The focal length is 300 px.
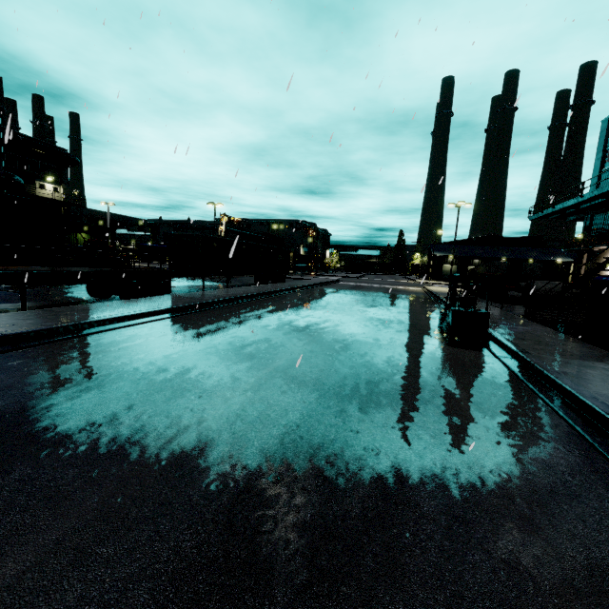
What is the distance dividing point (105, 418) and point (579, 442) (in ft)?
21.9

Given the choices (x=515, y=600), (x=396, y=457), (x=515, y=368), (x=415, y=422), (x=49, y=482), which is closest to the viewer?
(x=515, y=600)

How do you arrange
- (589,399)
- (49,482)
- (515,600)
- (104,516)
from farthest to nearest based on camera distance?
(589,399), (49,482), (104,516), (515,600)

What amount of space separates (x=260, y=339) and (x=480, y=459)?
624 cm

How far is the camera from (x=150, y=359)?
662 centimetres

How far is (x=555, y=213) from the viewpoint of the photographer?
2634 cm

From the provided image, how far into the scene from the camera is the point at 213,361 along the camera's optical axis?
22.2 feet

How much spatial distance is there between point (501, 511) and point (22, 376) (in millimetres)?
7312

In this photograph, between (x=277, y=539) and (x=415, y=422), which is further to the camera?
(x=415, y=422)

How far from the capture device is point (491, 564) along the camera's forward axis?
7.91 feet

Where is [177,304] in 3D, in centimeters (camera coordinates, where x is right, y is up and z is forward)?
(-513, -2, 1229)

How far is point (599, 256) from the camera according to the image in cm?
2355

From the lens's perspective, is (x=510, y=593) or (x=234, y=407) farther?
(x=234, y=407)

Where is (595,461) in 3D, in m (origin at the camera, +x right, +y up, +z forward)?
(3.70, -2.00, 3.87)

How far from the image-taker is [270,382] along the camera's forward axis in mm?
5781

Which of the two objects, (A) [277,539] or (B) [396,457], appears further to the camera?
(B) [396,457]

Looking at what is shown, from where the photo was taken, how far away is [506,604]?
212cm

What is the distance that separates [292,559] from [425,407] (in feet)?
11.5

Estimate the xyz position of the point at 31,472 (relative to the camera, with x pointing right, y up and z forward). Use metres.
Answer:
(-2.76, -1.70, 3.09)

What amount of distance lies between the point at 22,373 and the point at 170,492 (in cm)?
457

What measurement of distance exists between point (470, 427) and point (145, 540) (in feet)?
14.1

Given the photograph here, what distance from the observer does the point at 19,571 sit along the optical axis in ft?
7.03

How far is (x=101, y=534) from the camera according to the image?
2.46 metres
